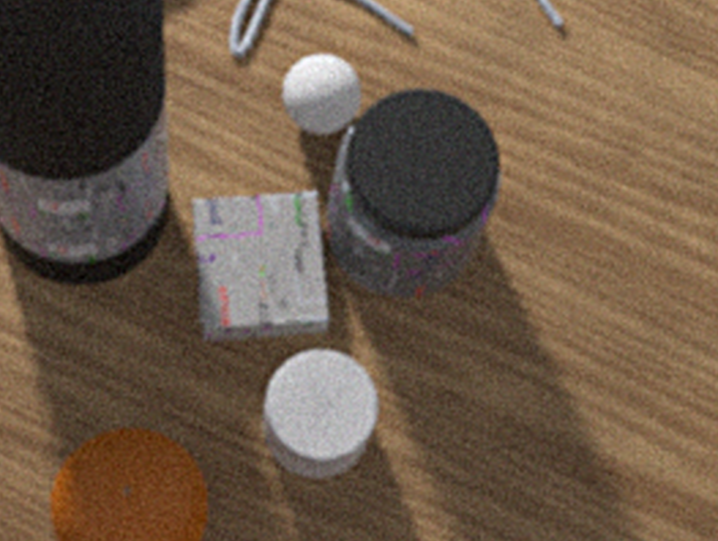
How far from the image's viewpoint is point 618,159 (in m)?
0.991

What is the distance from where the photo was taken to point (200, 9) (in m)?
0.997

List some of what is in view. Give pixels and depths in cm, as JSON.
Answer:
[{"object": "bottle", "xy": [61, 83], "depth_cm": 71.6}, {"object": "cylinder", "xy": [320, 413], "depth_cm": 89.2}, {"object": "box", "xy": [260, 266], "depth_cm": 93.4}]

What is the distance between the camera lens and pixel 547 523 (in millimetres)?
932

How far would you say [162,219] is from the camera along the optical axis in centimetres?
93.8

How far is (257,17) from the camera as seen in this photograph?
39.09 inches
